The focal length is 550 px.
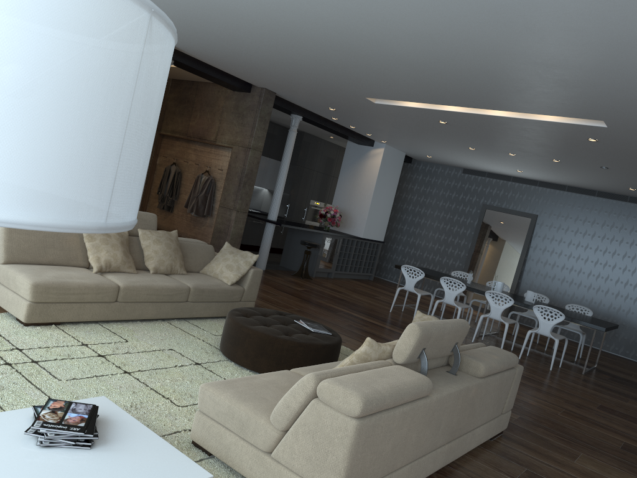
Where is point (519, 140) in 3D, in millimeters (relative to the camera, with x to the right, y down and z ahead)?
(2852, -1397, 7818)

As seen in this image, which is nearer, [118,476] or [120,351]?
[118,476]

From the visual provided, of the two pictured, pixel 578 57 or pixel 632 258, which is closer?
pixel 578 57

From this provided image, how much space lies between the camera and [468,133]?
8.25 meters

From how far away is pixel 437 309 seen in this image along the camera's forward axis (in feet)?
35.2

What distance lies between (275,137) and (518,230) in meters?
5.83

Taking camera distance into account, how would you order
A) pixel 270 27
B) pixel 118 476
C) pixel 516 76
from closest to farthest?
1. pixel 118 476
2. pixel 516 76
3. pixel 270 27

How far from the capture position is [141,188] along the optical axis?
1.01m

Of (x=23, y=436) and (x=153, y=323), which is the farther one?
(x=153, y=323)

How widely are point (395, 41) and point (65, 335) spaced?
3648mm

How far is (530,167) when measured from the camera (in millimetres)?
10027

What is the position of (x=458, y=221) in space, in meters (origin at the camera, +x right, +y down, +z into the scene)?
(3.18, -0.39, 12.54)

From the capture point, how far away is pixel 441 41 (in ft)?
14.9

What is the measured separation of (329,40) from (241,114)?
3860 millimetres

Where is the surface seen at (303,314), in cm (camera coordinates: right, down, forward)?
(-19, 99, 722)

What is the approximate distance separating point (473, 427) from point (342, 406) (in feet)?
5.53

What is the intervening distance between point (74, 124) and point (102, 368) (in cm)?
338

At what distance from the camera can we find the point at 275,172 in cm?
1322

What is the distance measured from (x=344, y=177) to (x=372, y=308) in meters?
4.15

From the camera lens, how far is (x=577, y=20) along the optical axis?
139 inches

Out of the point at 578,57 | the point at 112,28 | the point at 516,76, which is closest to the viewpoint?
the point at 112,28

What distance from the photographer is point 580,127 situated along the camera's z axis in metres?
6.24

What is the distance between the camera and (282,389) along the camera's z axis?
3167 millimetres
